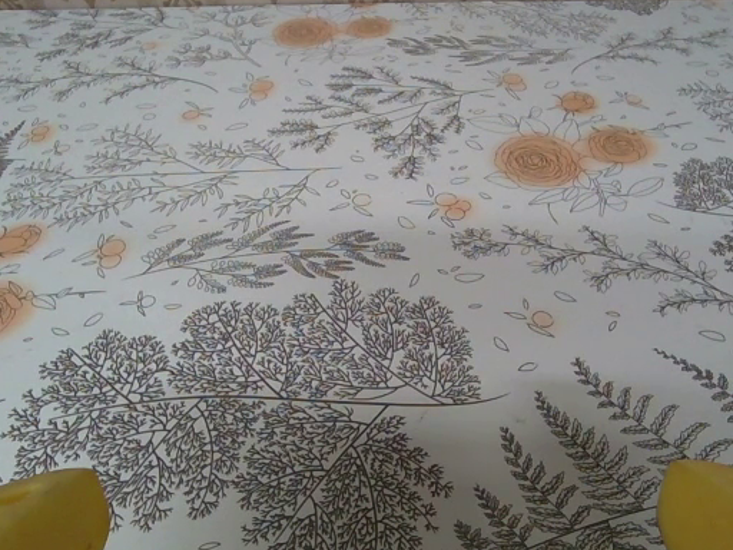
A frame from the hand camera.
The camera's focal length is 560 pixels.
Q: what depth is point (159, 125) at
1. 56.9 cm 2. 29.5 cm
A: 2
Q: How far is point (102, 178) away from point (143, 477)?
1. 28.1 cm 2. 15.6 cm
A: 2
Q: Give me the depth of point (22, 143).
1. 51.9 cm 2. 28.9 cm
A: 2
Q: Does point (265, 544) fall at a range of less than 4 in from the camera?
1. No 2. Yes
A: 1
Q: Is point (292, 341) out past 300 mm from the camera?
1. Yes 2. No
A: 2
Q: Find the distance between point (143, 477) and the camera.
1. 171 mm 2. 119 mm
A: 1
